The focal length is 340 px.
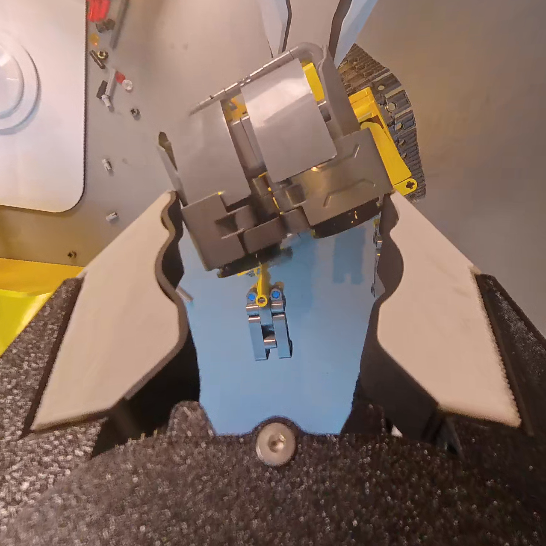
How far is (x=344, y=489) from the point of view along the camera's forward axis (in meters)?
0.052

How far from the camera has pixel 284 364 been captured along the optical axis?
35.1 cm

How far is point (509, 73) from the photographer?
0.246m

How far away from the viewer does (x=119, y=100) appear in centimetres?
29.6

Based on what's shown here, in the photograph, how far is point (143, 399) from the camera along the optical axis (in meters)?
0.068

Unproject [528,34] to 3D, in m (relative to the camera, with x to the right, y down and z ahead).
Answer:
(0.200, -0.186, 0.236)

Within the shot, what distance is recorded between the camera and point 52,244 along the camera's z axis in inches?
13.68

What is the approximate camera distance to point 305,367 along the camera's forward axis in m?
0.349

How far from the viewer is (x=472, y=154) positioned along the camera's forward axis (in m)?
0.268

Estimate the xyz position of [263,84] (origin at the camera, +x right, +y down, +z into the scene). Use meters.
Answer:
(-0.003, -0.068, 0.115)

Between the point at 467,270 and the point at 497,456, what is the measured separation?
0.047m

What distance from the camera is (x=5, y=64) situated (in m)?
0.290

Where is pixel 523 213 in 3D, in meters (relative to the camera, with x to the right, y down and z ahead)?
(0.212, -0.052, 0.277)

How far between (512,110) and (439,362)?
286 millimetres
